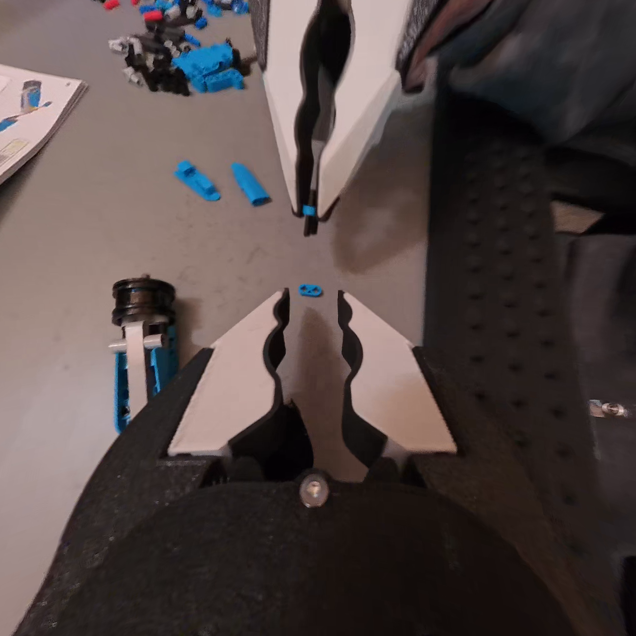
distance camera the booklet at pixel (31,113)
Measure in mm. No need to be exact. -> roughly 203 mm
the camera and the point at (579,238) more than 480 mm apart? Reply YES or NO. -> NO
What depth would a depth sensor at the camera report for the grey table at pixel (103,240)? Measure in mm. No need to be exact. -> roughly 179 mm
how far away is the blue bush at pixel (309,210) from the camera in this shot
Measure in mm. No need to be exact. -> roughly 136 mm
Compute the depth of the point at (260,247) in camera coordinates. Measure in mm. No need to be exact. -> roughly 193 mm
Of the point at (296,58) and the point at (296,352), which is a longer way from the camera? -> the point at (296,352)
